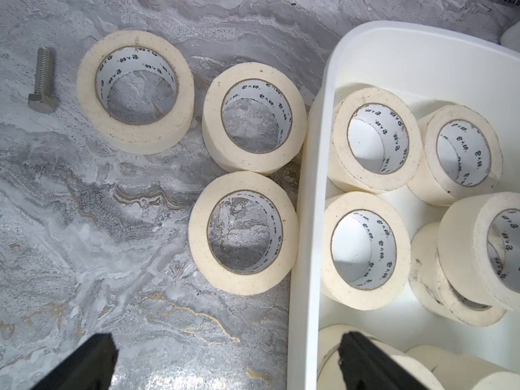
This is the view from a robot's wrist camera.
Suppose the right side of the image were blacked out. Would the steel bolt seen at [41, 102] be hidden? Answer: no
Should a gripper that must stay clear of the steel bolt seen at [41, 102] avoid moving right from the top roll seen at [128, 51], as seen by the camera? Answer: no
From the camera's view, if a tape measure were pulled out from the gripper to reach the top roll, which way would it extend, left or right? Answer: left
